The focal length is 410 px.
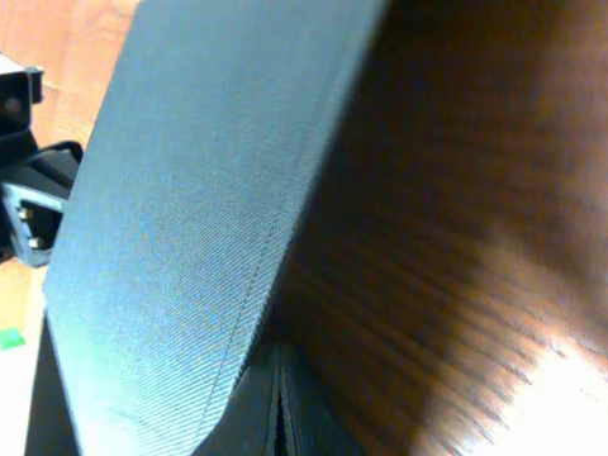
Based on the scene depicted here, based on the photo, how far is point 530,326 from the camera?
0.368ft

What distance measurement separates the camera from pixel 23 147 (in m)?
0.254

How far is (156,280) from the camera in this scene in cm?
13.0

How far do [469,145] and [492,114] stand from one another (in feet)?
0.034

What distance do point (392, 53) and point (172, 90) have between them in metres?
0.083

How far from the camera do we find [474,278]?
0.125m

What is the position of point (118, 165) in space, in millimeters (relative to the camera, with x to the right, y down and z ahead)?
(-79, -26, 169)

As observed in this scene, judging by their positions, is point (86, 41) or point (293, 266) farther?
point (86, 41)

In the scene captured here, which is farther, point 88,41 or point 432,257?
point 88,41

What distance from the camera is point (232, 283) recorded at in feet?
0.346

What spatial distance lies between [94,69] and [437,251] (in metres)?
0.586

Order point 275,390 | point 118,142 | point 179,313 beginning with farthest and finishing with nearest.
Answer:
point 118,142 > point 179,313 > point 275,390

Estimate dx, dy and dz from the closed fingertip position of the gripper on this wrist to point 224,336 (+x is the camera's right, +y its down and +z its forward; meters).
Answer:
(-0.014, -0.007, 0.009)

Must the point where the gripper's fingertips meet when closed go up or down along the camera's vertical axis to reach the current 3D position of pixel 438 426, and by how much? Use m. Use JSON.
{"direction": "down", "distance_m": 0.027}

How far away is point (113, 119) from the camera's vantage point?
0.184m

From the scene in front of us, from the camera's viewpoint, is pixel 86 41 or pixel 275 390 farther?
pixel 86 41

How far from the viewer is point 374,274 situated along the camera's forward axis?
0.502ft

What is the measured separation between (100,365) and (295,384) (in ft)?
0.340

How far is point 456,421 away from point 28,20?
93.5 cm

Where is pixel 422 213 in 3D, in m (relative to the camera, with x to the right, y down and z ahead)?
(0.039, -0.005, 0.140)

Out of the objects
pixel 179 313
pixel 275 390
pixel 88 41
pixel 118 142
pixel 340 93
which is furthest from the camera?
pixel 88 41

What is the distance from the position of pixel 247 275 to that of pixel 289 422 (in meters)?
0.044

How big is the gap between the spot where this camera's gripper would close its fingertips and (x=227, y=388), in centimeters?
1.4

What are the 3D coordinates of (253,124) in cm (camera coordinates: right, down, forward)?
(-1.4, -2.9, 11.4)

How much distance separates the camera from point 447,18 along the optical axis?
138mm

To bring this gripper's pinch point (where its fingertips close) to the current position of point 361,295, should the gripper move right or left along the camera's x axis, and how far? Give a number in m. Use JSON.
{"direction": "right", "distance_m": 0.028}

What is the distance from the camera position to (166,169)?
0.140m
